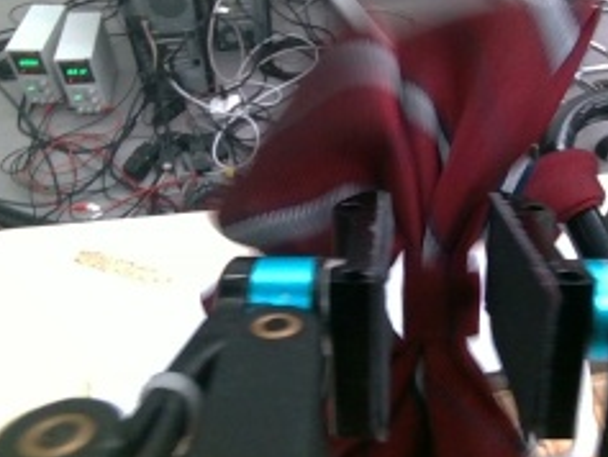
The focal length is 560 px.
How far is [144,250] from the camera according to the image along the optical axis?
0.359 m

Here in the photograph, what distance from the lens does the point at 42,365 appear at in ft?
1.028

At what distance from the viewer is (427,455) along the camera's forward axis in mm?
88

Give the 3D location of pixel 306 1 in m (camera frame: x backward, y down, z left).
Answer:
(-1.731, -0.712, -0.012)

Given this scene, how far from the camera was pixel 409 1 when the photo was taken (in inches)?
69.33

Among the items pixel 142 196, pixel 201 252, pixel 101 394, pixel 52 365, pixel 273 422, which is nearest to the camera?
pixel 273 422

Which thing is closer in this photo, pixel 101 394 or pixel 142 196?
pixel 101 394

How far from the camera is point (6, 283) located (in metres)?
0.347

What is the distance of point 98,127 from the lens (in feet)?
4.570

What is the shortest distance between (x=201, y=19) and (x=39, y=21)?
392 millimetres

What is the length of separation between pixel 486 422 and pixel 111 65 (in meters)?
1.531

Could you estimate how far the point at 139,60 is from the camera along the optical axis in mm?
1348

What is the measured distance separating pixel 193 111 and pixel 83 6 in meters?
0.575

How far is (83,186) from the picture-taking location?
1289mm

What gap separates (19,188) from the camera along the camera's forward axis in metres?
1.293

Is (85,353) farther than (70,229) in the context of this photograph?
No

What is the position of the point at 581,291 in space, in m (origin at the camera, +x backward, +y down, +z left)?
(-0.066, 0.008, -0.035)

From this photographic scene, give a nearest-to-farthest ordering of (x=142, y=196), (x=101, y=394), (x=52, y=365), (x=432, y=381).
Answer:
(x=432, y=381), (x=101, y=394), (x=52, y=365), (x=142, y=196)

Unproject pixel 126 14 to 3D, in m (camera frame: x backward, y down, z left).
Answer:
(-1.263, -0.471, 0.382)

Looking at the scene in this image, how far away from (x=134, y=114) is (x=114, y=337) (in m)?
1.176

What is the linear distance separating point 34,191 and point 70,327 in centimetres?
106.8

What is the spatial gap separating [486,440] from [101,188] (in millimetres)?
1296

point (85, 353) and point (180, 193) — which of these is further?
point (180, 193)
